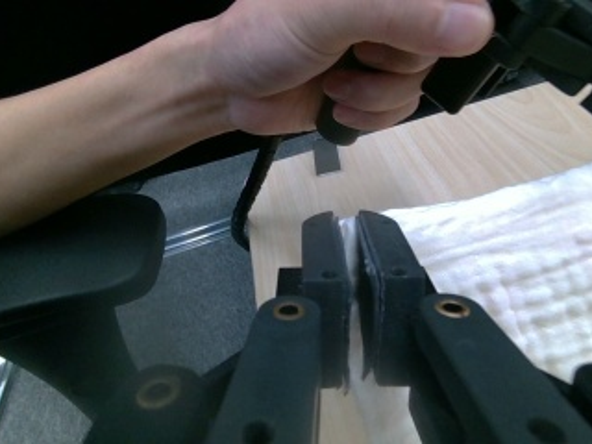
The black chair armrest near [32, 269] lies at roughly 24.5 cm from the camera.
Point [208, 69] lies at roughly 18.6 cm from the camera.
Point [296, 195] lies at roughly 32.0 cm from the camera.
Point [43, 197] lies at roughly 25.4 cm from the camera.
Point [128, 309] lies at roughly 115.7 cm from the camera.
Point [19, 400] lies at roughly 105.3 cm from the camera.
